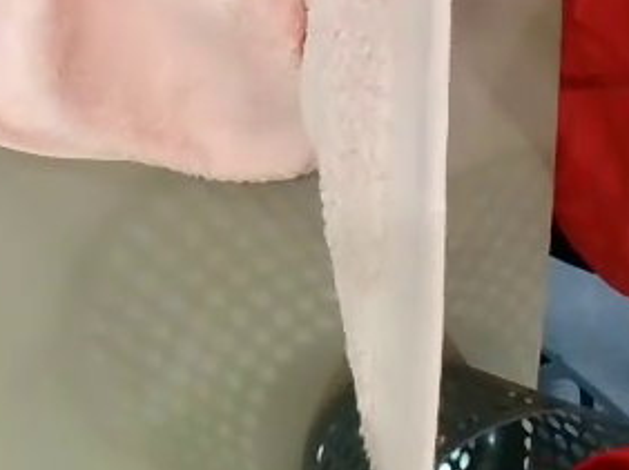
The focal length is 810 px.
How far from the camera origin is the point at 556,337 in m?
1.86

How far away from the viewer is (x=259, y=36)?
1.547 feet

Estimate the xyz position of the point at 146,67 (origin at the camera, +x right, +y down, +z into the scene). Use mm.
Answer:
(-116, -119, 548)

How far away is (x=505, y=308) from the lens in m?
0.68

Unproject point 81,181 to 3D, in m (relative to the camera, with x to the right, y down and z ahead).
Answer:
(-0.163, -0.040, 0.552)

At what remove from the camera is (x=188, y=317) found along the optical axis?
1.946 feet

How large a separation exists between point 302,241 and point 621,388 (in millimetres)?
1618

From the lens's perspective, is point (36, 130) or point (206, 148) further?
point (206, 148)

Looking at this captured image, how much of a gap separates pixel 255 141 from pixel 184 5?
0.367 ft

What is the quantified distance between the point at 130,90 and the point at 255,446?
29.4 centimetres

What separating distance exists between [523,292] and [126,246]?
1.118ft

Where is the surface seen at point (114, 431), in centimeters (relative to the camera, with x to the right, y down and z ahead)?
(-15.2, 14.8, 58.8)

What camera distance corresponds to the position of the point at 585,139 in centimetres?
65.0

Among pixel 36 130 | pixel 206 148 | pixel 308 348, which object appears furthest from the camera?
pixel 308 348

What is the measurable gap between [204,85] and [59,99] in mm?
100

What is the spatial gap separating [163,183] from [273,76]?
11.8 centimetres

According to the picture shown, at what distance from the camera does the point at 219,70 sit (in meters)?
0.54

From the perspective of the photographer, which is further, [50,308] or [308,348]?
[308,348]

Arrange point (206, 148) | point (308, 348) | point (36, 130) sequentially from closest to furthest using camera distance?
point (36, 130) < point (206, 148) < point (308, 348)

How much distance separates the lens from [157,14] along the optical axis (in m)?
0.53

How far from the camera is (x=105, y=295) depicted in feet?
1.87

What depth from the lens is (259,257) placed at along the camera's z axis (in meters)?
0.60
